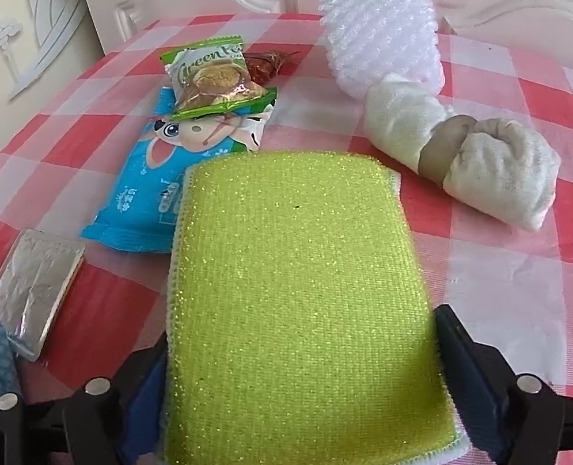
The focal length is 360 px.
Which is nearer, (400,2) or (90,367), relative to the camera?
(90,367)

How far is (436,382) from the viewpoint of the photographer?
86 mm

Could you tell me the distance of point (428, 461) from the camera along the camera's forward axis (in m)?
0.076

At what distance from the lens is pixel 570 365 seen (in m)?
0.094

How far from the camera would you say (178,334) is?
9.3 cm

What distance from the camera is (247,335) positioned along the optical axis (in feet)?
0.304

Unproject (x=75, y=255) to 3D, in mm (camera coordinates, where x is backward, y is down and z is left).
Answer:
(-149, 12, 102)

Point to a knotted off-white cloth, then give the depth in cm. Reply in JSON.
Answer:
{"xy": [469, 162], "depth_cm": 12.5}

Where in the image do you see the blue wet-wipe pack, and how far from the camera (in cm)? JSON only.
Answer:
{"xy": [169, 185], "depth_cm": 15.3}

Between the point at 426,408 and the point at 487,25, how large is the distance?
0.319 m

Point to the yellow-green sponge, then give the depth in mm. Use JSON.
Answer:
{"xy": [302, 294], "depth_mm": 99}

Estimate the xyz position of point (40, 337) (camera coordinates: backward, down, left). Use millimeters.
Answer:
(-123, 47, 109)

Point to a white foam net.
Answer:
[382,35]

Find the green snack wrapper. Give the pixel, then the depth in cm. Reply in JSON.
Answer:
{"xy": [215, 81], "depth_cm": 17.1}

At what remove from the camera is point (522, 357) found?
0.333 ft

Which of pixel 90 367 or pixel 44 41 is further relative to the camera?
pixel 44 41

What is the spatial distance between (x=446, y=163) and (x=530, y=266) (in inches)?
2.27

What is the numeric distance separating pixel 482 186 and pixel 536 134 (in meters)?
0.038

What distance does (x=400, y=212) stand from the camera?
12.1 centimetres

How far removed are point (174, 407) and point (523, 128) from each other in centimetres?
16.3

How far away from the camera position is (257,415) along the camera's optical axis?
0.268ft

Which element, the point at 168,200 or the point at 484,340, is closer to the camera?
the point at 484,340
